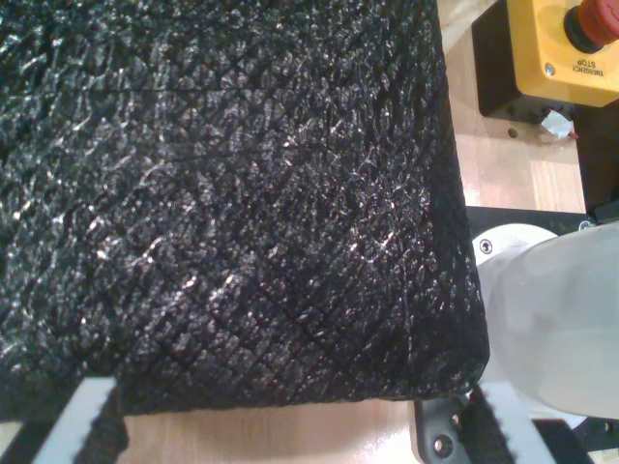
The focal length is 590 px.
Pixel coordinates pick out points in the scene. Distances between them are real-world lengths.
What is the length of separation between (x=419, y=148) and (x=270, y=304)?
0.310 ft

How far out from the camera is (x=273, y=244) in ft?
0.681

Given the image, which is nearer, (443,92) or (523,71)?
(443,92)

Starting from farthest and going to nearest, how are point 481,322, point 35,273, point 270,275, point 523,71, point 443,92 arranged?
point 523,71 → point 443,92 → point 481,322 → point 270,275 → point 35,273

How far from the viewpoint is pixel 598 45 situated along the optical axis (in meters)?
0.337

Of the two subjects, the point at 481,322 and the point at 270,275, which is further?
the point at 481,322

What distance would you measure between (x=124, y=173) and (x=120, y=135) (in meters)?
0.014

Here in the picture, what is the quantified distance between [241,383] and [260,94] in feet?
0.346

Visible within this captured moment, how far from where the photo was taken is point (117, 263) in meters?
0.186

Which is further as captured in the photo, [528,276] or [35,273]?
[528,276]

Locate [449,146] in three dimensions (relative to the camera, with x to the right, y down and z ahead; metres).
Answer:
(0.060, -0.039, 0.256)

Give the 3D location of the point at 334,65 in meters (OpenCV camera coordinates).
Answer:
(0.010, -0.069, 0.240)

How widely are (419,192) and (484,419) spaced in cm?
13.3

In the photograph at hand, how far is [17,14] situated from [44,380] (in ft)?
0.400

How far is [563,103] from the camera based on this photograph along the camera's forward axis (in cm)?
36.2

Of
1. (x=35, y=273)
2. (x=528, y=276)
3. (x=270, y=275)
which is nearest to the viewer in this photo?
(x=35, y=273)

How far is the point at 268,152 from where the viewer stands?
0.216 m

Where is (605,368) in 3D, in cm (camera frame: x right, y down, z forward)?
(11.9, 5.3, 23.9)

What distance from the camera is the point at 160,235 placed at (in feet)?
0.635

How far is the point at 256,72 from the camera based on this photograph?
0.225 meters

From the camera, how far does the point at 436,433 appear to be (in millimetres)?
318

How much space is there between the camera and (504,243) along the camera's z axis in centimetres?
34.6

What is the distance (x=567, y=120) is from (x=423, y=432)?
0.215 metres
